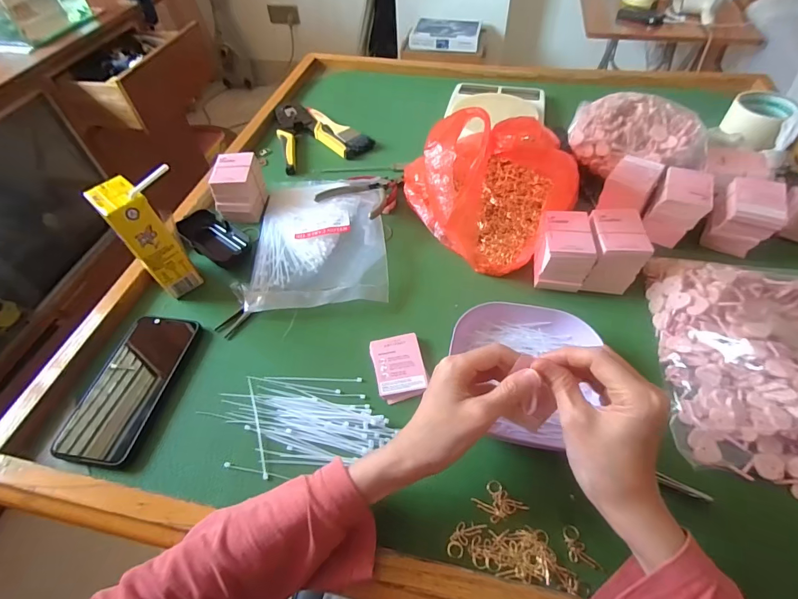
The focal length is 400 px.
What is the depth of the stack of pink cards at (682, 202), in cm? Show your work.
Edge pixels: (699, 171), (661, 246)
True span: about 10.3 cm
Span in pixels = sqrt((699 - 661)^2 + (246 - 171)^2) = 84 px
Distance = focal length * true span / span in pixels = 400 * 10.3 / 84 = 49.0 cm
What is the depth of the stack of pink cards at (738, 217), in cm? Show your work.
Edge pixels: (707, 218), (788, 218)
True span: about 9.6 cm
Span in pixels = 788 - 707 = 81 px
Distance = focal length * true span / span in pixels = 400 * 9.6 / 81 = 47.4 cm
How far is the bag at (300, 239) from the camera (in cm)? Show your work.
Edge pixels: (231, 285), (388, 285)
True span: about 20.2 cm
Span in pixels = 388 - 231 = 157 px
Distance = focal length * true span / span in pixels = 400 * 20.2 / 157 = 51.5 cm
